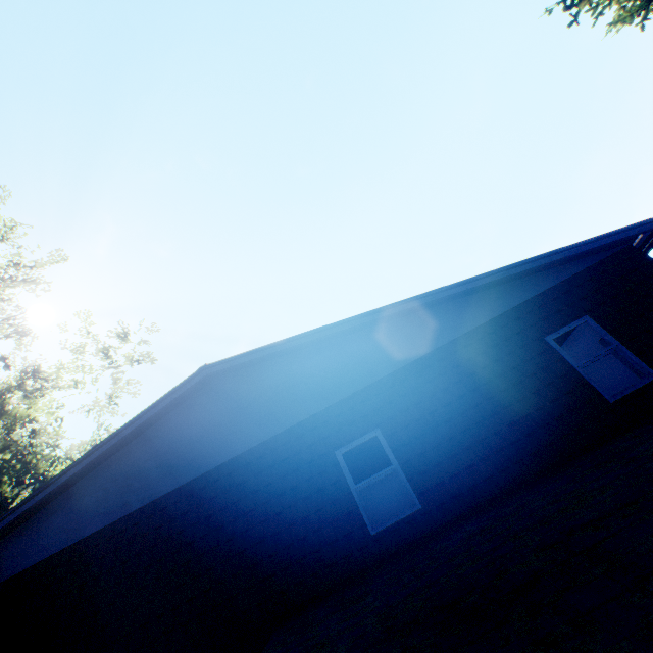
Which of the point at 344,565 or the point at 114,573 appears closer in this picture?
the point at 344,565

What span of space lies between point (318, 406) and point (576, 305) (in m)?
6.04

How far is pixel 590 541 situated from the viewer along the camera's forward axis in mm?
3229

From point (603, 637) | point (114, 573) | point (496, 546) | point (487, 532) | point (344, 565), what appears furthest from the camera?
point (114, 573)

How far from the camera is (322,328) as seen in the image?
300 inches

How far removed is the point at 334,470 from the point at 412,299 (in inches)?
159

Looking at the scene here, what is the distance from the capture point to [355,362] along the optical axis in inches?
301

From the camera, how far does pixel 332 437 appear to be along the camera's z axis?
6.91 metres

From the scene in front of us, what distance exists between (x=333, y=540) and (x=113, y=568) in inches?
181

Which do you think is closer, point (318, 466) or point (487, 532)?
point (487, 532)

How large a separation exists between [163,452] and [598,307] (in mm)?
10197

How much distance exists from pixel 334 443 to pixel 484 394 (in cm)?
322

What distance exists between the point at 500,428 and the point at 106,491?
8689mm

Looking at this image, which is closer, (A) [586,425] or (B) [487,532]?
(B) [487,532]

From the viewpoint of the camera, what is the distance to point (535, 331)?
7012 mm

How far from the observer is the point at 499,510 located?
5270mm

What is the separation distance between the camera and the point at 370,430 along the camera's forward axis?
6.80 m

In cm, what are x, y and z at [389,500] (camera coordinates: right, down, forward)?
(285, 789, 1481)

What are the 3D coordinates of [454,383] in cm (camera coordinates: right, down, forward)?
(269, 119, 687)

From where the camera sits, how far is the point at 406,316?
26.0 ft

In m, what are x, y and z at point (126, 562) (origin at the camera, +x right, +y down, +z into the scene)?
(-4.08, 4.80, 6.64)

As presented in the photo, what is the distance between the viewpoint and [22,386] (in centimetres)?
1845

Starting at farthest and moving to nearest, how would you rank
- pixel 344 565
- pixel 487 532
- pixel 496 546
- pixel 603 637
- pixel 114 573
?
pixel 114 573
pixel 344 565
pixel 487 532
pixel 496 546
pixel 603 637
